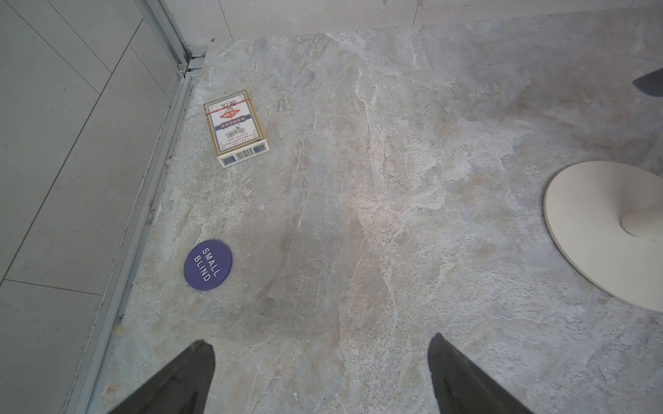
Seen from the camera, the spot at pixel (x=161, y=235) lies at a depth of 24.6 cm.
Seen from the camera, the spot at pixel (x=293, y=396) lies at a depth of 18.0 cm.
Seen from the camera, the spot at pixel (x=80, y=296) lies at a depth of 25.0 cm.
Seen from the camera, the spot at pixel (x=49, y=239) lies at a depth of 22.8 cm.
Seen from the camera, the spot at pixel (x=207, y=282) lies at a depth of 21.9 cm.
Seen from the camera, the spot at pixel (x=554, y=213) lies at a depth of 21.9 cm.
